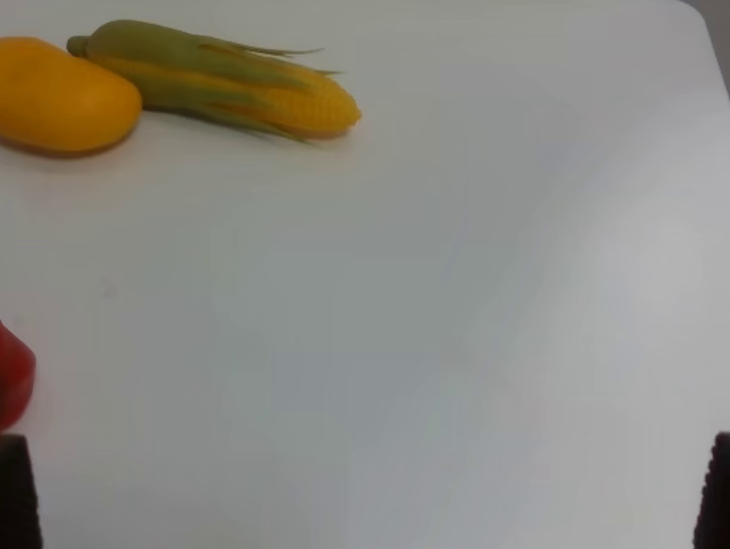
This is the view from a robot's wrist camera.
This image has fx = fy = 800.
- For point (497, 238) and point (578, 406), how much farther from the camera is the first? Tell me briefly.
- The depth of point (497, 238) exceeds that of point (578, 406) by 6.9 centimetres.
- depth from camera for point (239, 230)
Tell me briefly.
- Looking through the camera, point (239, 230) is about 45.8 centimetres away.
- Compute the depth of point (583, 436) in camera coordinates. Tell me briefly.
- The z-distance from the camera to point (583, 436) is 37.4 centimetres.
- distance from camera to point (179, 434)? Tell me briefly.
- Point (179, 434) has a depth from the camera of 37.6 centimetres.
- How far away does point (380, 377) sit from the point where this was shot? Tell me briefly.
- The camera sees point (380, 377) at a depth of 39.5 centimetres.
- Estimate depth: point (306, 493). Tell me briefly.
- Point (306, 493) sits 35.6 centimetres from the camera.
